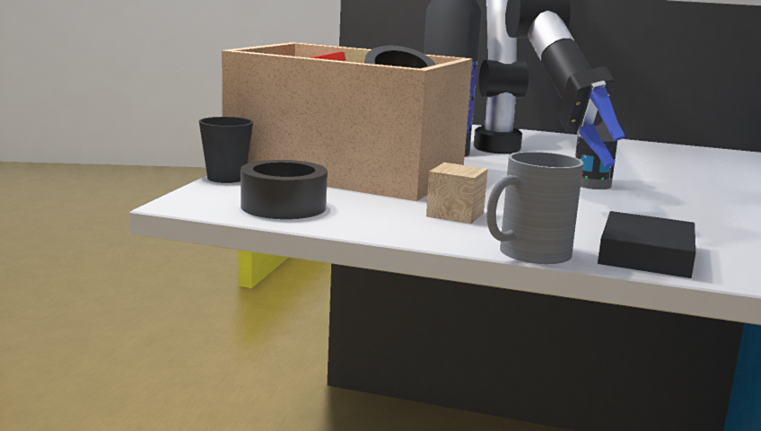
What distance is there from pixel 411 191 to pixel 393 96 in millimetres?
125

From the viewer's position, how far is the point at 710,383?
5.469 ft

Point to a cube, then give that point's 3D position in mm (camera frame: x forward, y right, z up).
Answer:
[456,192], at (988, 91, 27)

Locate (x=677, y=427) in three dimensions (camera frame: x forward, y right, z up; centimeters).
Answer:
(171.0, 61.6, -44.1)

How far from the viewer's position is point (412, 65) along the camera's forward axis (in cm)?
117.8

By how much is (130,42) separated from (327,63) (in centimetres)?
286.9

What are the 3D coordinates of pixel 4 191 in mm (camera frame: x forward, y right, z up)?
(3312, -1515, 96)

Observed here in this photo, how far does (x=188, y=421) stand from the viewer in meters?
1.727

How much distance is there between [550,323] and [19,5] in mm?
2931

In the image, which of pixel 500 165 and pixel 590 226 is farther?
pixel 500 165

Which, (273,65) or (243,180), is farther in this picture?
(273,65)

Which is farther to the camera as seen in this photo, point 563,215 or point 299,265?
point 299,265

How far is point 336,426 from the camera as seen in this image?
1.740 meters

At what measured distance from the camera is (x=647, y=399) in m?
1.710

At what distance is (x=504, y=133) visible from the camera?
54.68 inches

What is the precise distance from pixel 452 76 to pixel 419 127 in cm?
12.6

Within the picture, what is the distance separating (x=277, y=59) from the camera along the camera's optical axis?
1.107 metres

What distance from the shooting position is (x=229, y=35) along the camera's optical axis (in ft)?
12.190
